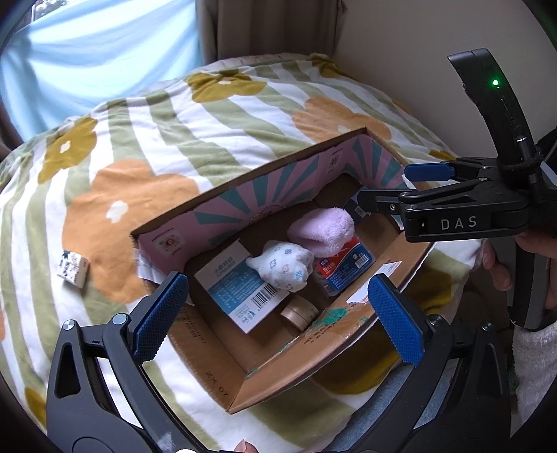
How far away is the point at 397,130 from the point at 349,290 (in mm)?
524

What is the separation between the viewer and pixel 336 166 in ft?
0.96

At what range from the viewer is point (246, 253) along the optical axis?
0.24 metres

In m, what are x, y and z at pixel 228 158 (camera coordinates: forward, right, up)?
(0.373, -0.091, 0.099)

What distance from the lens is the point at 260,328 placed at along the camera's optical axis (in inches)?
8.47

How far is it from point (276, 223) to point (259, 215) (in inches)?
1.15

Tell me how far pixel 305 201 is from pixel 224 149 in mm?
192

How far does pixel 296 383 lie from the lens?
117mm

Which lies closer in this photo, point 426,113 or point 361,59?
point 426,113

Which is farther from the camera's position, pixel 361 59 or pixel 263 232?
pixel 361 59

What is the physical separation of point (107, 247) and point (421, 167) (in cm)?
42.4

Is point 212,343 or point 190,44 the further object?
point 190,44

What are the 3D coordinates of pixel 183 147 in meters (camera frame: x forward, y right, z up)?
(0.385, -0.191, 0.130)

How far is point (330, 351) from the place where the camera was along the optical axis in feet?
0.42

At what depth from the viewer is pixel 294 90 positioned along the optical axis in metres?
0.57

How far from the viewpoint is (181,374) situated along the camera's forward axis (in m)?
0.18

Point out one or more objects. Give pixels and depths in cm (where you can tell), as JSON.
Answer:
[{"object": "open cardboard box", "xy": [216, 369], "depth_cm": 13.9}, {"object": "white-and-blue carton", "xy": [242, 288], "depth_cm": 21.6}, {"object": "clear floss-pick case", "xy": [343, 270]}, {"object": "tape roll", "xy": [299, 312], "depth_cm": 20.7}, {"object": "fluffy pink sock", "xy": [322, 230], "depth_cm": 22.1}, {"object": "white patterned sock", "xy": [284, 267], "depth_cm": 19.2}]

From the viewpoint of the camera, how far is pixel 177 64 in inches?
30.64
